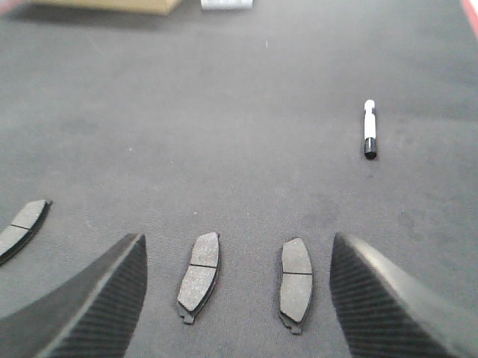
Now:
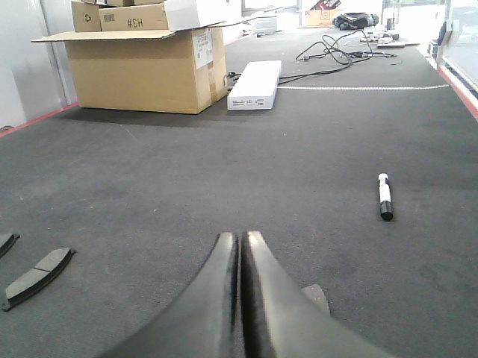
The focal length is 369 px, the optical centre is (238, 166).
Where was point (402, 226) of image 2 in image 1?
[384, 165]
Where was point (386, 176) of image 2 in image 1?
[373, 104]
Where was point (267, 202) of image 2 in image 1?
[248, 137]
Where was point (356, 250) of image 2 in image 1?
[338, 195]
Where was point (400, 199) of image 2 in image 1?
[385, 132]
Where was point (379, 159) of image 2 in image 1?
[366, 80]
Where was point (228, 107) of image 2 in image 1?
[203, 6]
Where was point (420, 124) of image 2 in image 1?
[413, 30]
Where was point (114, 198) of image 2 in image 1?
[85, 134]
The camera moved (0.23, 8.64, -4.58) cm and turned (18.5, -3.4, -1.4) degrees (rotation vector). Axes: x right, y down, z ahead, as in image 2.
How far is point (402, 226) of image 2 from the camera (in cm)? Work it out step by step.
Same point in image 1: (384, 165)
Lens distortion: small
With the camera's turn undone = (384, 165) rotated by (-18.5, 3.4, 1.4) degrees = (418, 294)
Parallax in y = 294 − 226 = 68 px
Pixels from centre = 294 − 166 = 128 px
Depth = (focal length × move down − pixels from centre × move ahead) / parallax = (369 × 8.64 − 128 × (-4.58)) / 68 = (3188.16 − (-586.24)) / 68 = 3774.4 / 68 = 55.5 cm
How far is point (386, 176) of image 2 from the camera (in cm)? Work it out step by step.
Same point in image 1: (373, 104)
Lens distortion: small
With the camera's turn undone = (373, 104) rotated by (-18.5, 3.4, 1.4) degrees = (399, 228)
Parallax in y = 228 − 176 = 52 px
Pixels from centre = 228 − 166 = 62 px
Depth = (focal length × move down − pixels from centre × move ahead) / parallax = (369 × 8.64 − 62 × (-4.58)) / 52 = (3188.16 − (-283.96)) / 52 = 3472.12 / 52 = 66.8 cm
